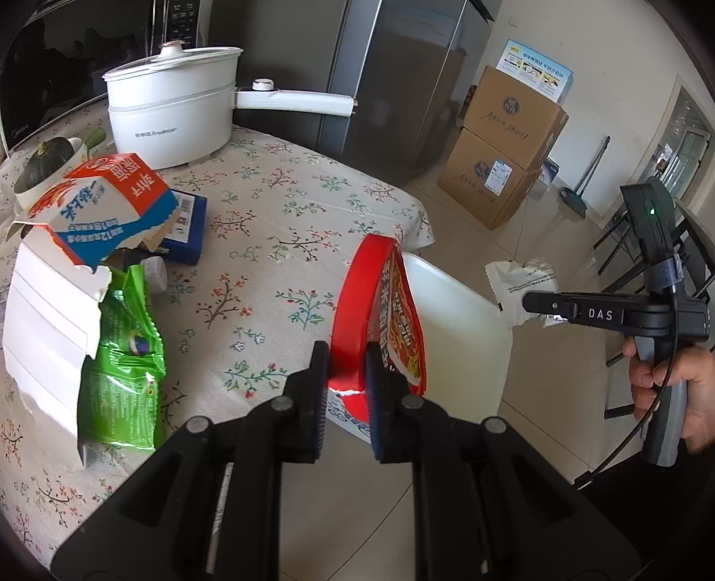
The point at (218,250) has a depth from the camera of 0.27 m.
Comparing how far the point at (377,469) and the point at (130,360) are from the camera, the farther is the point at (377,469).
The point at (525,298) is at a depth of 0.21 m.
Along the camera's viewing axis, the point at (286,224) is 0.31 m out.
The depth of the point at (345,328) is 0.11 m.
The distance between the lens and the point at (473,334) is 0.40 m.
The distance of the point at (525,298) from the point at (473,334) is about 0.21 m.
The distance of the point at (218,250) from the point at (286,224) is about 0.09 m.
